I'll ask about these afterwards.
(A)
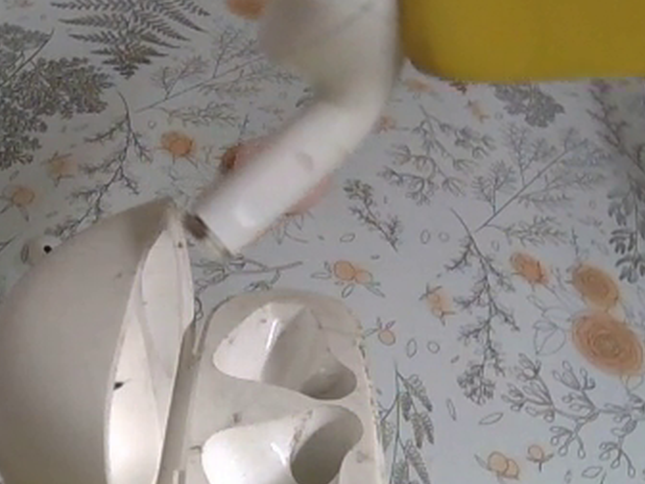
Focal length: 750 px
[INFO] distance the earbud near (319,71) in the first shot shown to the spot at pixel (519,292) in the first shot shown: 0.351 metres
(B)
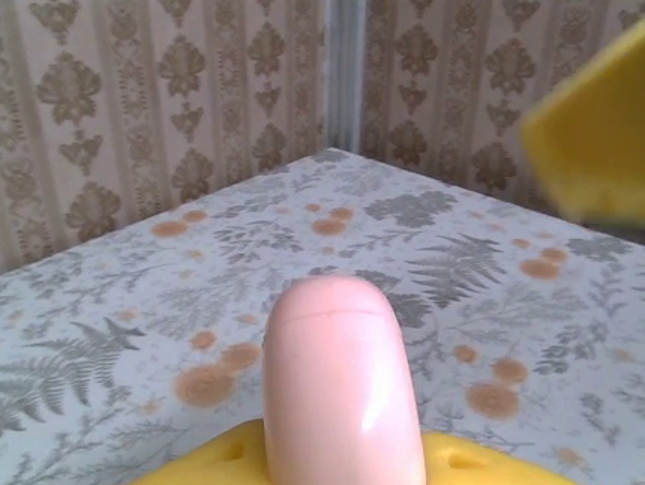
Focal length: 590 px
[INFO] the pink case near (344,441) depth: 0.066 metres
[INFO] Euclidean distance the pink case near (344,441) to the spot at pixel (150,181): 0.679 metres
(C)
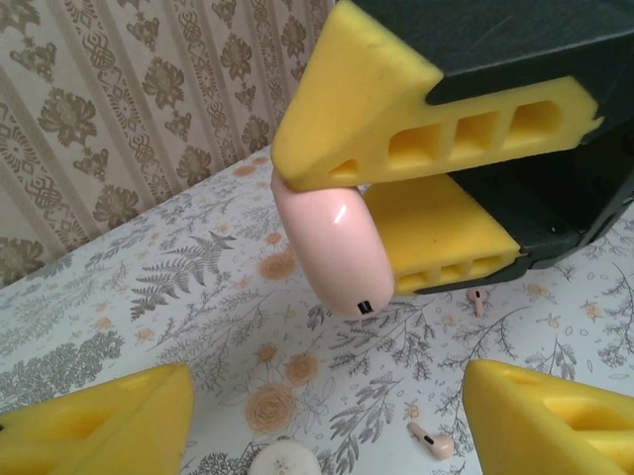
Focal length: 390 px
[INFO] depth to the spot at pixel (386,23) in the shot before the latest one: 0.840 metres
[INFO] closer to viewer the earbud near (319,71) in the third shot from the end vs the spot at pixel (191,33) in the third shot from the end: The earbud near (319,71) in the third shot from the end
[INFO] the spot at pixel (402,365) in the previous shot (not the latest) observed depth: 0.076 metres
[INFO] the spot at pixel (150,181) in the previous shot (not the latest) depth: 0.706 metres
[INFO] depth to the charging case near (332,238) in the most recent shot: 0.083 metres
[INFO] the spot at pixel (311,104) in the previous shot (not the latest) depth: 0.892 metres
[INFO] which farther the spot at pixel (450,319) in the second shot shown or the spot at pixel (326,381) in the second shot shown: The spot at pixel (450,319) in the second shot shown
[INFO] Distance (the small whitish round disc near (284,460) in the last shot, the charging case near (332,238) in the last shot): 0.227 metres
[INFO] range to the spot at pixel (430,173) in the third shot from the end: 0.452 metres
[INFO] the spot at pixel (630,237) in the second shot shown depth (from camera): 0.703 metres
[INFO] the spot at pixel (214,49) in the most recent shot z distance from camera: 0.611 metres
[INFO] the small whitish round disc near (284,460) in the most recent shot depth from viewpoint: 0.254 metres
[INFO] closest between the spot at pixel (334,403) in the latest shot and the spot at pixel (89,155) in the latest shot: The spot at pixel (334,403) in the latest shot
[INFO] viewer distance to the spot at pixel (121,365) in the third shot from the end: 0.062 metres
